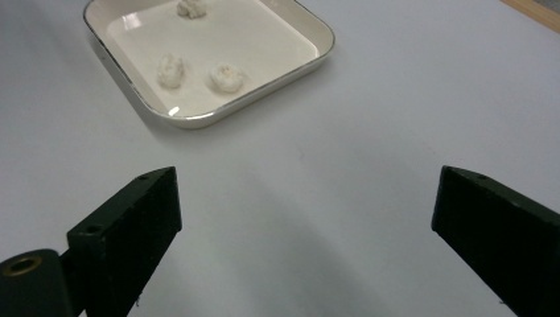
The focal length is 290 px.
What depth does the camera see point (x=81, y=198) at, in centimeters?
15.3 centimeters.

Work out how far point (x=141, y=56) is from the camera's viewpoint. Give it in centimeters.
21.2 centimeters.

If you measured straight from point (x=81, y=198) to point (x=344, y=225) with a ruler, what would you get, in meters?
0.143 meters.

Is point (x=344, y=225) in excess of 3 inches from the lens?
Yes.

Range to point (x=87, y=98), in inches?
7.4 inches.

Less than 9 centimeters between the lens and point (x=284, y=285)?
No.

